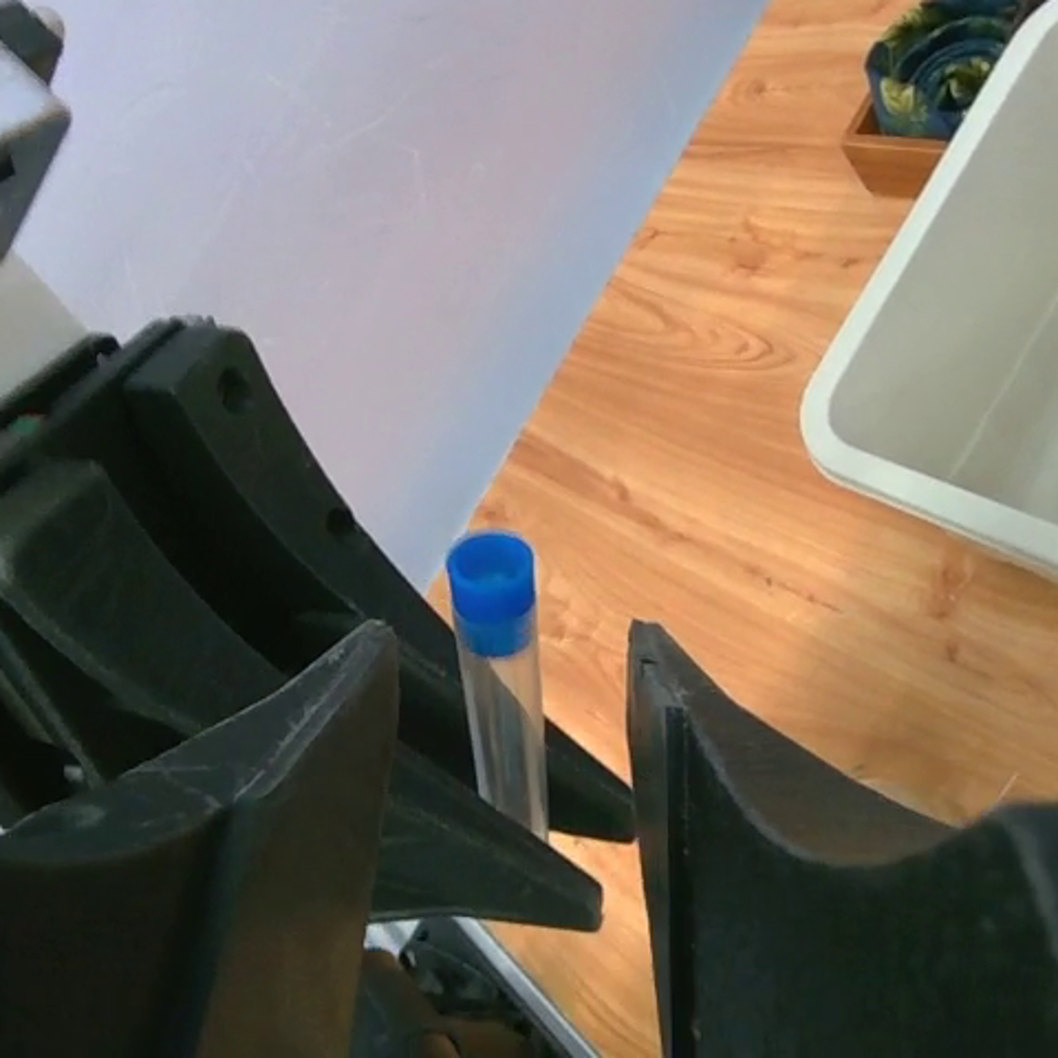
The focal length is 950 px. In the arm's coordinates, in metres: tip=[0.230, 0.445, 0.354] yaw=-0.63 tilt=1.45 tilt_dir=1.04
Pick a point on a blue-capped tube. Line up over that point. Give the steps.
Blue-capped tube: at (490, 560)
Where the gripper would land: (511, 647)
Gap right in the image ~ 0.009 m (measured in the arm's xy plane; from this camera angle, the point appears left of the landing spot)
Gap up in the image ~ 0.006 m
Image right, in the arm's axes = (cos(yaw), sin(yaw)) = (cos(-0.63), sin(-0.63)) = (0.808, -0.589)
Image up, in the arm's axes = (-sin(yaw), cos(yaw)) = (0.589, 0.808)
Move = gap right * image right + gap up * image up = 0.009 * (0.808, -0.589) + 0.006 * (0.589, 0.808) = (0.011, 0.000) m
Target = tip + move = (0.230, 0.445) + (0.011, 0.000) = (0.241, 0.445) m
Distance to move = sqrt(0.011**2 + 0.000**2) = 0.011 m
Lined up before moving (within 0.02 m)? 0.011 < 0.02, so yes
